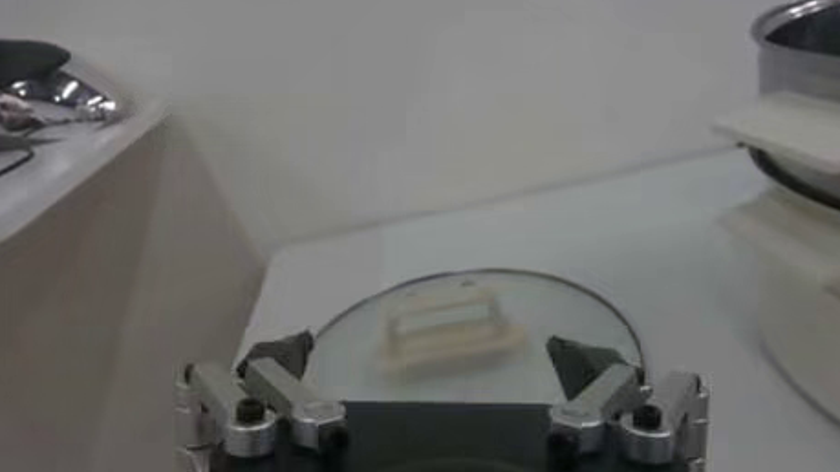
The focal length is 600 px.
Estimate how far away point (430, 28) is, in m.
0.657
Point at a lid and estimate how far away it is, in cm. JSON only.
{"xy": [440, 341], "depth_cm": 45.0}
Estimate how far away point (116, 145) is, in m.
0.550
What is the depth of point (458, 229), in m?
0.685
